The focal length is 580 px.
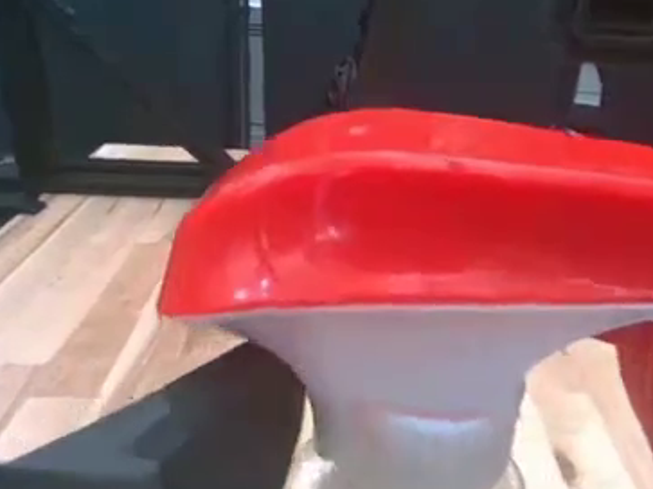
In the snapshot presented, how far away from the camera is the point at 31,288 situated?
544mm

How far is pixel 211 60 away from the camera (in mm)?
1385

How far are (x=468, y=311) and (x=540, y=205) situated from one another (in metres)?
0.016

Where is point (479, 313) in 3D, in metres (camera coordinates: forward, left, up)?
(0.071, -0.019, -0.009)

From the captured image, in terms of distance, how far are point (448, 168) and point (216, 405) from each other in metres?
0.039

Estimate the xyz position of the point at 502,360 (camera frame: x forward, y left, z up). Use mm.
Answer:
(77, -24, -16)

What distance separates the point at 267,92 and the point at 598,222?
1394mm

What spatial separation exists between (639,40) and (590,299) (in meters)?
0.113

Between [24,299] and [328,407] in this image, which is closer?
[328,407]

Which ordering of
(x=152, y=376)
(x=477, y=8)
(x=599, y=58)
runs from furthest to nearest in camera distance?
(x=477, y=8) > (x=152, y=376) > (x=599, y=58)

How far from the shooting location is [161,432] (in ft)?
0.217

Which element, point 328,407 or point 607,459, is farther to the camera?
point 607,459

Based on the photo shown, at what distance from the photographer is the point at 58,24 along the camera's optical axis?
637 mm

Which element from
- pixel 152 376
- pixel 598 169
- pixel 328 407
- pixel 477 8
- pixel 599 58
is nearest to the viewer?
pixel 598 169

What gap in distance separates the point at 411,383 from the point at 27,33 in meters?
0.680

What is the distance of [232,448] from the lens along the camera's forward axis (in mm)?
75

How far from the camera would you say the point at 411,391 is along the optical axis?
83mm

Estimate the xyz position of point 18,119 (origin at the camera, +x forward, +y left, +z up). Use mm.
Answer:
(678, 322, 134)

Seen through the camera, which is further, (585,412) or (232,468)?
(585,412)

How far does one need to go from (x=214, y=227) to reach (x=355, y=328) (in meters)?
0.022

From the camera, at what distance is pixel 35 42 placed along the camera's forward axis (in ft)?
2.122

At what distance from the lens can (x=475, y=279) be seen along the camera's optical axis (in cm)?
6.8

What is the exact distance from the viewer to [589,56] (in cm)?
14.8
